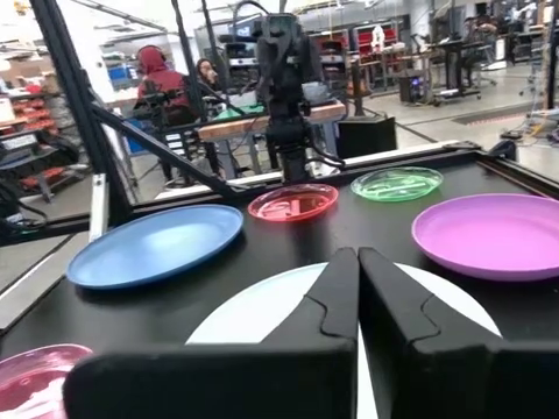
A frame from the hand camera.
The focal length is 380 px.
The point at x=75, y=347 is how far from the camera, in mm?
Roughly 391 millimetres from the viewpoint.
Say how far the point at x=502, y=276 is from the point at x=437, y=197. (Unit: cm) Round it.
About 25 centimetres apart.
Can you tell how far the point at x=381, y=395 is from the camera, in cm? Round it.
About 8 centimetres from the camera.
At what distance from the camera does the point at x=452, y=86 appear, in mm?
Roughly 4939 millimetres.
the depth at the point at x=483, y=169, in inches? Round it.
25 inches, roughly.
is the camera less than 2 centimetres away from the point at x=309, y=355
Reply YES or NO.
NO
